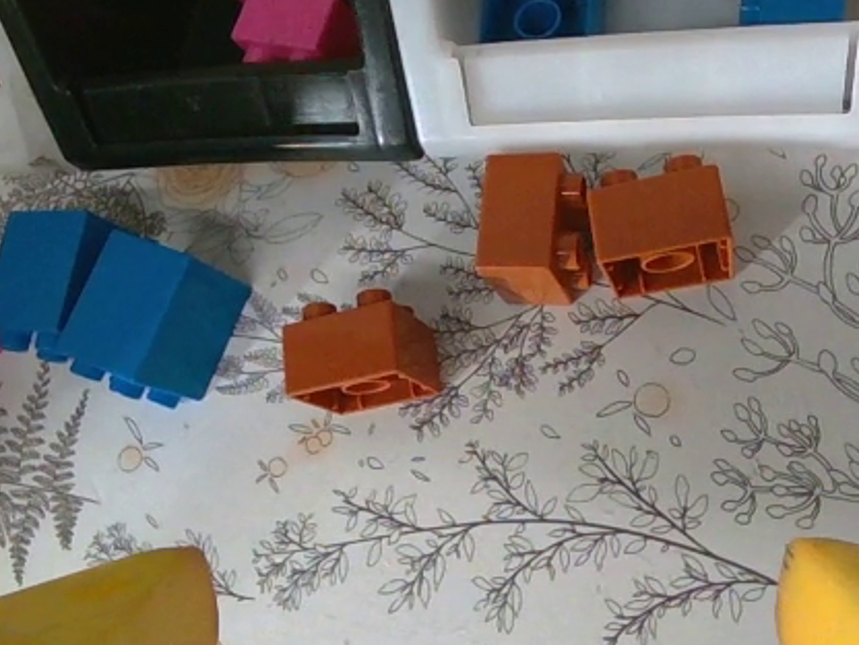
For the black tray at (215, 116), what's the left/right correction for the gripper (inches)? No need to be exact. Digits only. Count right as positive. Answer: -3
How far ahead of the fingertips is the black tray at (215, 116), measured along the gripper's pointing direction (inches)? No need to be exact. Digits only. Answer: 6
